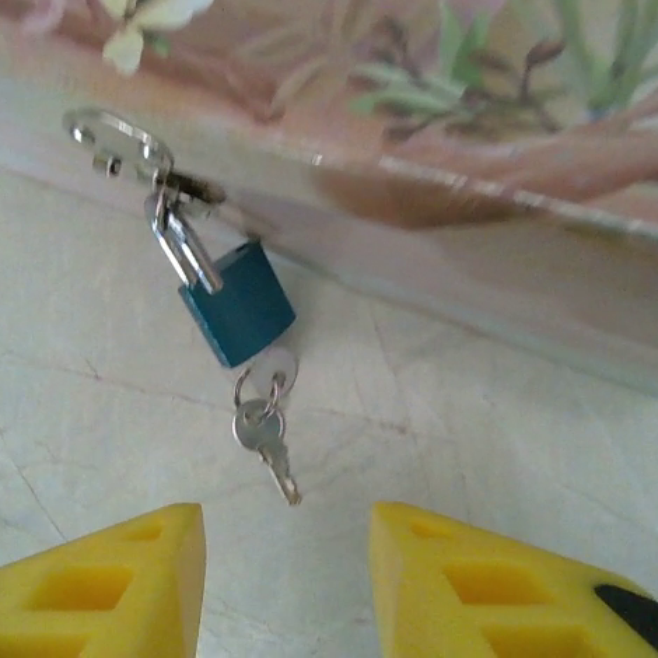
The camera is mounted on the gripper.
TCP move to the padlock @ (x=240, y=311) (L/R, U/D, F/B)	0.011 metres to the left, 0.013 metres up and 0.059 metres forward.
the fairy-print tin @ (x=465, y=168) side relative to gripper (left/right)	Right.
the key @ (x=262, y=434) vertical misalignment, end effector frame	0.025 metres down.
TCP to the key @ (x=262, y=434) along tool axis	0.058 metres.
